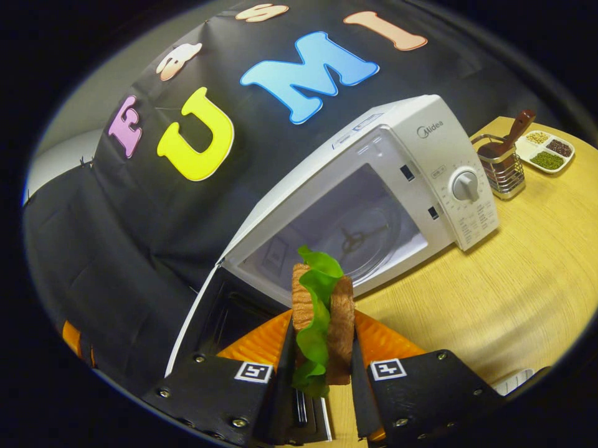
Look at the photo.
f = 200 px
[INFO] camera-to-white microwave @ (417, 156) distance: 0.17m
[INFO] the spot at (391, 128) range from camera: 0.16m
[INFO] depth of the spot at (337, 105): 0.46m
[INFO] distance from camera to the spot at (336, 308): 0.11m
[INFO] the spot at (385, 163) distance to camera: 0.19m
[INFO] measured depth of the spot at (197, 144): 0.56m
